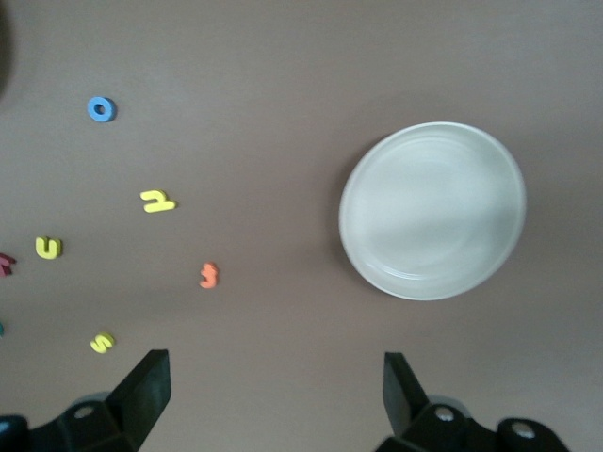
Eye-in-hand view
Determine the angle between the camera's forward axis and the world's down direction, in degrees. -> 16
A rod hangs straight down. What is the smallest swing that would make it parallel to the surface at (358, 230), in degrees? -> 67
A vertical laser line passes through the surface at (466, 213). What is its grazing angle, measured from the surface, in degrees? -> 88
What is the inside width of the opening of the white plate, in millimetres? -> 189
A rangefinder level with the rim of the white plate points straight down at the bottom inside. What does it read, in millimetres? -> 19
